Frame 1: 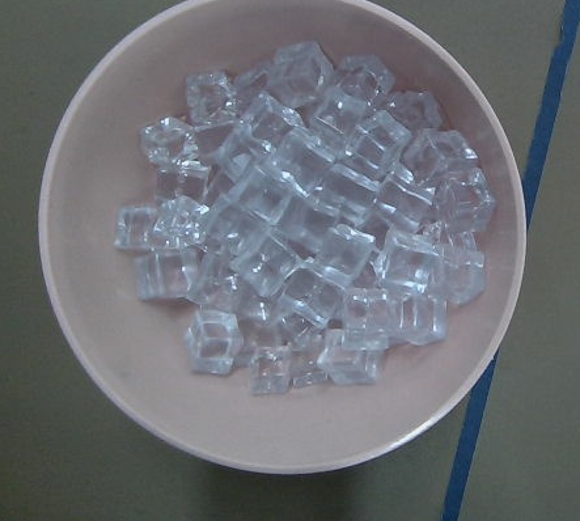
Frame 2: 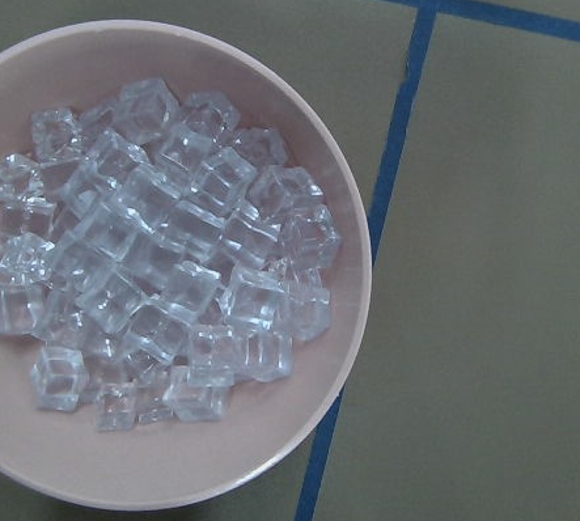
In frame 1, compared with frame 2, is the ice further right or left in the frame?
right

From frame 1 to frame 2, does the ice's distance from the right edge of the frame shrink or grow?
grow

